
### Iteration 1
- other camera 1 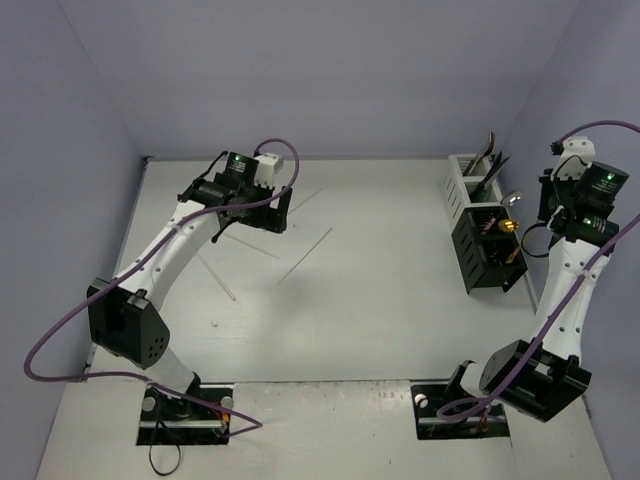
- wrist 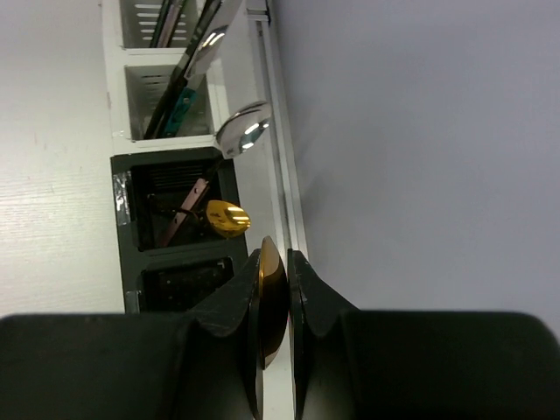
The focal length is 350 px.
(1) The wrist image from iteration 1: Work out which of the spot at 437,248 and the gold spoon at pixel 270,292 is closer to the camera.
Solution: The gold spoon at pixel 270,292, it seems.
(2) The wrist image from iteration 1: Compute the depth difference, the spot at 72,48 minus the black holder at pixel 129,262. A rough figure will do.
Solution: Depth difference is 0.15 m.

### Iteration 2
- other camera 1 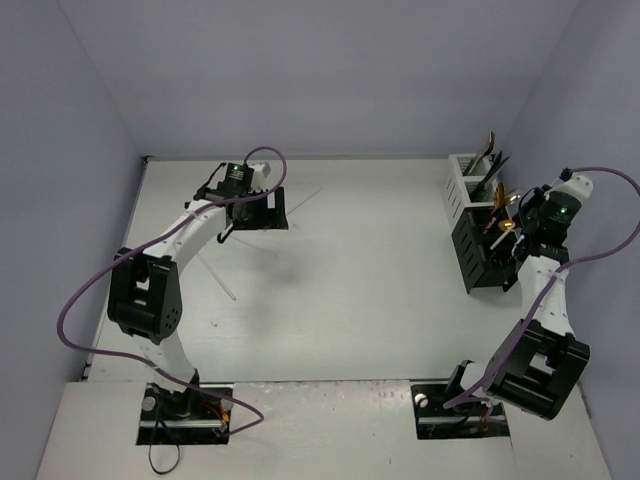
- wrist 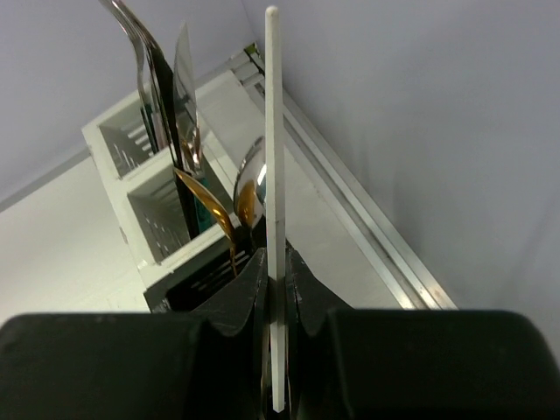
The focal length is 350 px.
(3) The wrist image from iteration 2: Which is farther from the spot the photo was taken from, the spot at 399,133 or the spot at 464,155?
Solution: The spot at 399,133 is more distant.
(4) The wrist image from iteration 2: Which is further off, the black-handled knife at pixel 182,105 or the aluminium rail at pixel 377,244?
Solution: Looks like the aluminium rail.
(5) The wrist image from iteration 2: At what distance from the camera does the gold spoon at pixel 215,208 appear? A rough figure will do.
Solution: 0.23 m or so.
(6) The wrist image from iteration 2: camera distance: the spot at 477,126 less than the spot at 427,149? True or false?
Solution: true
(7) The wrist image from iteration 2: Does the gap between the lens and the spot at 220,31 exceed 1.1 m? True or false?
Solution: false
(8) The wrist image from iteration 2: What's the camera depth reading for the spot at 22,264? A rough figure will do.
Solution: 0.45 m or so.
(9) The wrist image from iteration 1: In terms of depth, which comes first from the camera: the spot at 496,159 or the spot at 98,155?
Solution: The spot at 496,159 is in front.
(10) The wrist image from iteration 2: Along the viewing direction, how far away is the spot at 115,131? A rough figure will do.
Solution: It's roughly 0.34 m from the lens.
